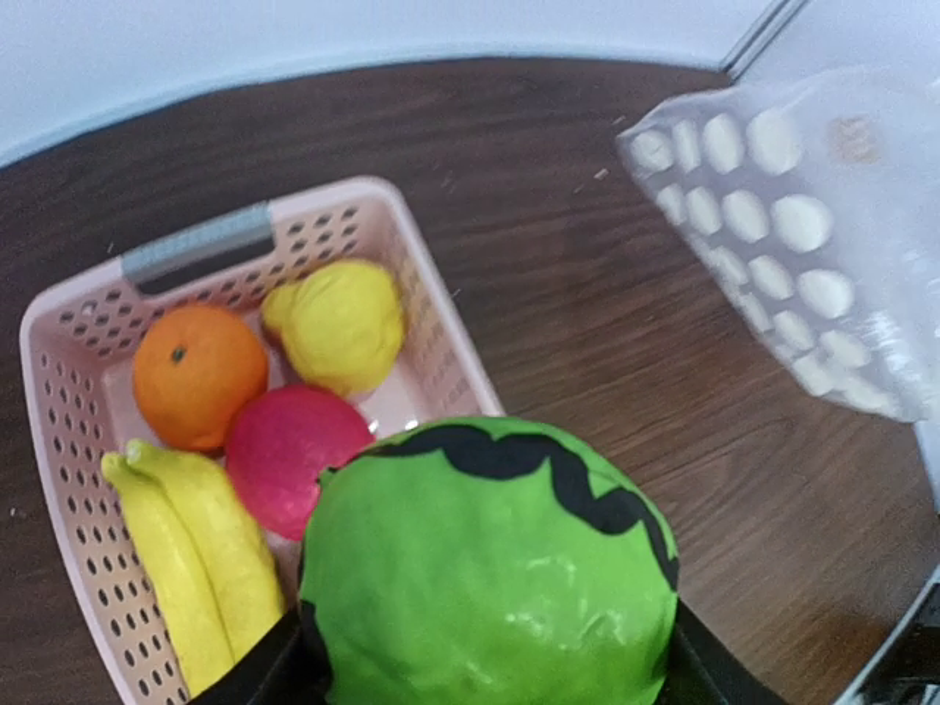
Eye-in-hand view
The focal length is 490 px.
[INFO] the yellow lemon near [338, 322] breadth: 6 cm
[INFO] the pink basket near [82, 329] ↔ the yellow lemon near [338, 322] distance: 15 cm
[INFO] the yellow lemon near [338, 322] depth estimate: 23 cm
